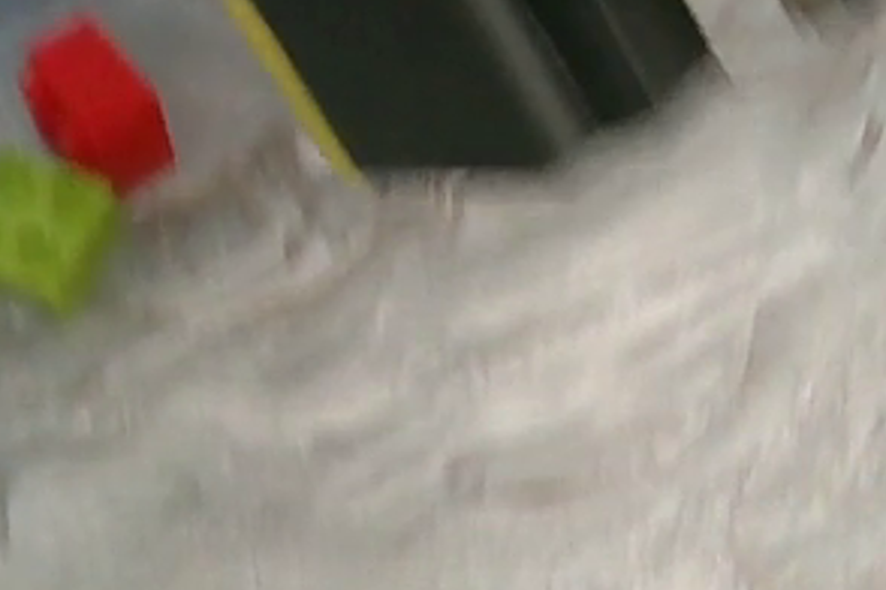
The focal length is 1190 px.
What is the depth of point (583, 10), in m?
0.142
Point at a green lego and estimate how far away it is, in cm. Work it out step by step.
Position in the image: (37, 227)
Edges: (7, 290), (63, 166)
Size in pixels = √((63 − 7)² + (290 − 166)²) = 136 px
Physical size ≈ 3.4 cm
Distance = focal length × physical size ÷ size in pixels = 1190 × 3.4 ÷ 136 = 29.8 cm
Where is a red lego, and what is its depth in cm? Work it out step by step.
Position in the image: (91, 100)
Edges: (36, 44), (155, 176)
Size in pixels = √((155 − 36)² + (176 − 44)²) = 178 px
Physical size ≈ 4.2 cm
Distance = focal length × physical size ÷ size in pixels = 1190 × 4.2 ÷ 178 = 28.1 cm
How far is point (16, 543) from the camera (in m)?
0.276
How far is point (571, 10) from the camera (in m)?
0.143
